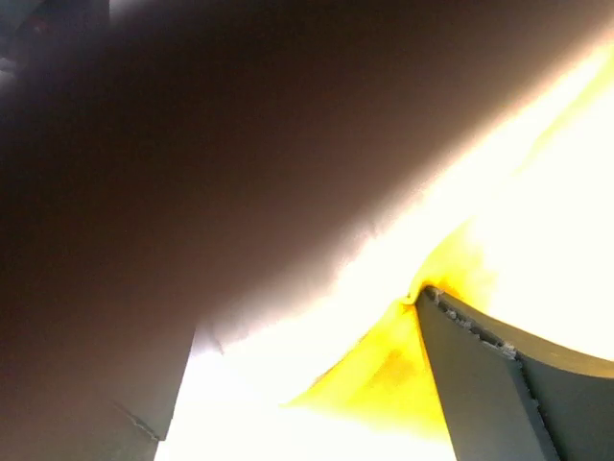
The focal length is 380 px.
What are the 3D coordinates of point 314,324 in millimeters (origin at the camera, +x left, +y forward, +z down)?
(-1, 142, 34)

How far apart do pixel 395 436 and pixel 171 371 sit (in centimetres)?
8.9

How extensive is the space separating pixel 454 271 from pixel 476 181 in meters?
0.037

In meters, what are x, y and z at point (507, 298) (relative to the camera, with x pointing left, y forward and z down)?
(-0.080, 0.153, 0.027)

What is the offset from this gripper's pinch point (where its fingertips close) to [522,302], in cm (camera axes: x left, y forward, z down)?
(-8.9, 0.5, 0.5)

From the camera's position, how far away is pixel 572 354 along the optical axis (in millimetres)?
78

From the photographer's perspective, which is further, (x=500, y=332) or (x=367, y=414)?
(x=367, y=414)

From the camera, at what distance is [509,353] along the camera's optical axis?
0.266 ft

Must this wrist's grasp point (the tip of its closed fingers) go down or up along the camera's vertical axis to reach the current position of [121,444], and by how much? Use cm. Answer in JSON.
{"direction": "down", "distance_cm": 2.6}

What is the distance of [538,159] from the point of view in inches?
5.85

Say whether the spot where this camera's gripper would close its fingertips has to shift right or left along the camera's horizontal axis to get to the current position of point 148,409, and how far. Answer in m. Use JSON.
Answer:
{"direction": "left", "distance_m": 0.042}

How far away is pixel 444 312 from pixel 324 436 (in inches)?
2.74

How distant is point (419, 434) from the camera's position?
14.6 cm

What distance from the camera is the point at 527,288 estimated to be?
153 millimetres

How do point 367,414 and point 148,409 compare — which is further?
point 367,414

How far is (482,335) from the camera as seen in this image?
0.307ft

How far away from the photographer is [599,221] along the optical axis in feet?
0.498

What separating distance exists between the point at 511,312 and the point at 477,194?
0.051m

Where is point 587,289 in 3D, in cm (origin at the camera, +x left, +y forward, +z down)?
(-11.5, 15.6, 2.4)

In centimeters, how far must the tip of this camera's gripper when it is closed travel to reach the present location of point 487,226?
7.7

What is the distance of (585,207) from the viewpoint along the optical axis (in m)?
0.151

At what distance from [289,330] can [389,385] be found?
4.5cm

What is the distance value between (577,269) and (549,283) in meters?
0.013

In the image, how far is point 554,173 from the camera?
0.149m
